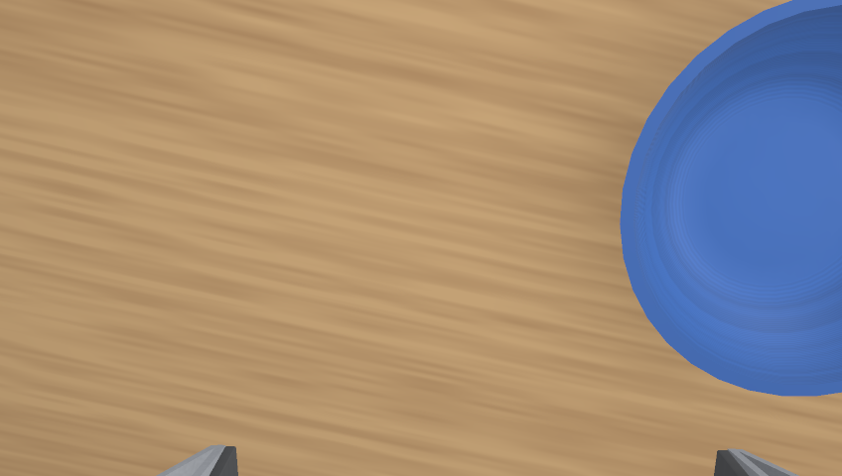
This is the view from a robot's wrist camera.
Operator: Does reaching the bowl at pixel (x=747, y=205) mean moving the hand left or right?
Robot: Right.
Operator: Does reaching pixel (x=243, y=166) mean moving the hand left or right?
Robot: Left.
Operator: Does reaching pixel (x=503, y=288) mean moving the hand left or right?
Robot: Right.
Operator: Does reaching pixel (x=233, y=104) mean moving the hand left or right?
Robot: Left.
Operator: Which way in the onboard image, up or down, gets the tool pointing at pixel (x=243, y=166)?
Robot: Up.
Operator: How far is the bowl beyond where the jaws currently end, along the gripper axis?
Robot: Roughly 1.8 inches.
